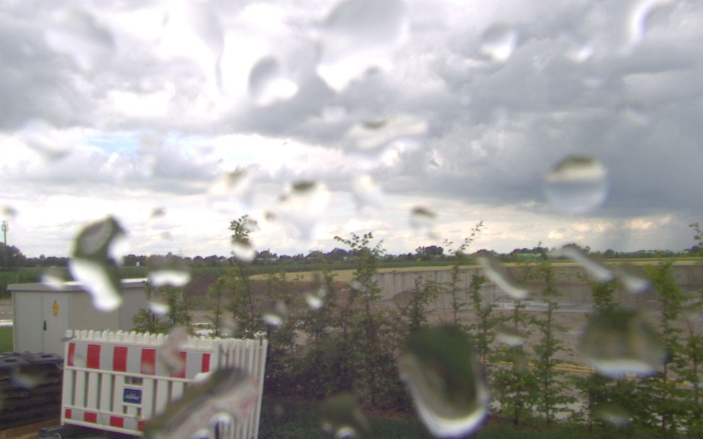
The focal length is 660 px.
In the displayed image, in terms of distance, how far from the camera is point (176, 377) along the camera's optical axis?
623 cm

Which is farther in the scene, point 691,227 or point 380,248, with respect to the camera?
point 380,248

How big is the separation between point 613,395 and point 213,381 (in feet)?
12.6

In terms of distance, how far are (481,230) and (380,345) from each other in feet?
5.54

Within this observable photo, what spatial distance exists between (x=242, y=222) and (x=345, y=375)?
92.7 inches

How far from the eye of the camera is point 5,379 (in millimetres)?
7121

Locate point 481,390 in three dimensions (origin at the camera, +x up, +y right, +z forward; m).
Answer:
(-1.76, 1.37, 6.99)

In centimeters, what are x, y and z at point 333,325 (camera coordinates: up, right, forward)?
(-125, -23, 795)

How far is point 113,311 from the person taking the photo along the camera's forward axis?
43.8ft

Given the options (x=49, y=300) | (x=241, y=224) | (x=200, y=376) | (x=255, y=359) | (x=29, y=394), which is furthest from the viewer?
(x=49, y=300)

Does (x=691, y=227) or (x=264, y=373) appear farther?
(x=264, y=373)

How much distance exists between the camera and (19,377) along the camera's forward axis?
722 cm

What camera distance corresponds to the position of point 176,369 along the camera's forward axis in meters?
6.25

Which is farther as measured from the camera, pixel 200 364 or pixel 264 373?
pixel 264 373

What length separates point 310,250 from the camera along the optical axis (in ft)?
27.6

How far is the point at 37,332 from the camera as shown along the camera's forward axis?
13075 mm

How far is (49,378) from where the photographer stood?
7602mm

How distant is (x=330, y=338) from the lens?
8030 mm

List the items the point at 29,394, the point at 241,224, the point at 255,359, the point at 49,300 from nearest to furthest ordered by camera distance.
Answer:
the point at 255,359
the point at 29,394
the point at 241,224
the point at 49,300

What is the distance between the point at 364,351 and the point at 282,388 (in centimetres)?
132

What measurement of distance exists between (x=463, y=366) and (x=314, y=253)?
2438mm

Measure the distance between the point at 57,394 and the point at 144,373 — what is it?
177 cm

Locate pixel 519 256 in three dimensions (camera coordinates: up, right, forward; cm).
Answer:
(-38, 170, 681)
